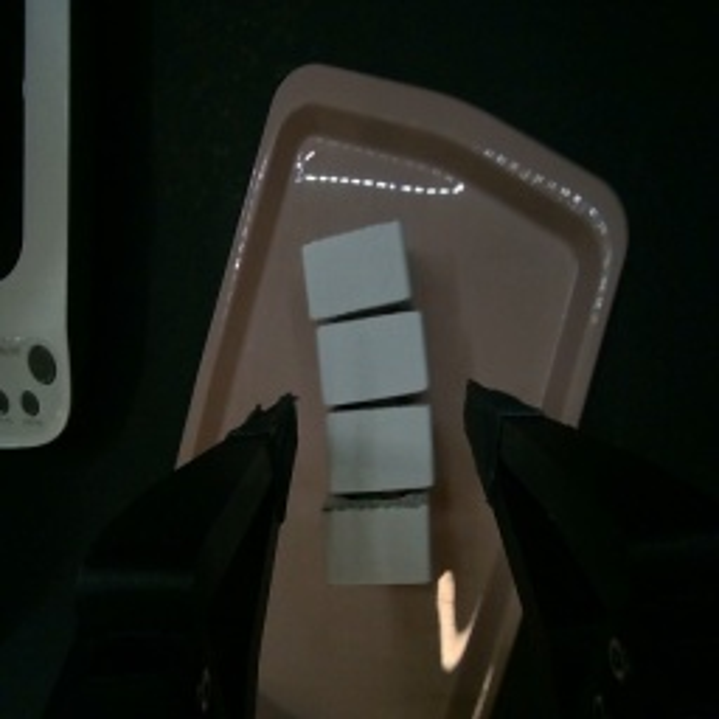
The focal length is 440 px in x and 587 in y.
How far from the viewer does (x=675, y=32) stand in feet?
0.576

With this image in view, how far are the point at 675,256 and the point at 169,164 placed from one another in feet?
0.720

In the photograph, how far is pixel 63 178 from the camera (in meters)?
0.169

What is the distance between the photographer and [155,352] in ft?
0.657

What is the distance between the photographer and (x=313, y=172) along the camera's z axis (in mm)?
191

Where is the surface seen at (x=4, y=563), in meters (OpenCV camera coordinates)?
(-0.174, 0.075, 0.213)

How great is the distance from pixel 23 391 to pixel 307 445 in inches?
4.81

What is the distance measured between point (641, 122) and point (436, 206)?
8.6 centimetres

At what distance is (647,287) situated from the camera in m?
0.180

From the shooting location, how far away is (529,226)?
18.3 cm

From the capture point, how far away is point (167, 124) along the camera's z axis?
0.200 metres

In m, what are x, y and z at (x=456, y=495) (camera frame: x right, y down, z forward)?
(0.040, 0.044, 0.187)

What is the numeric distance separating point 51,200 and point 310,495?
0.448 feet

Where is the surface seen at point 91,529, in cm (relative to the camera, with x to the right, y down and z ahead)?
(-12.8, 6.1, 20.7)

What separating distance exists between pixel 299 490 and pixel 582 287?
136mm

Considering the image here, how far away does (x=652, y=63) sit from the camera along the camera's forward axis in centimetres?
17.7

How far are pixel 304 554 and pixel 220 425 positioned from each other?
57 mm

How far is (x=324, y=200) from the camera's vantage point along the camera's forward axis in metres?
0.190
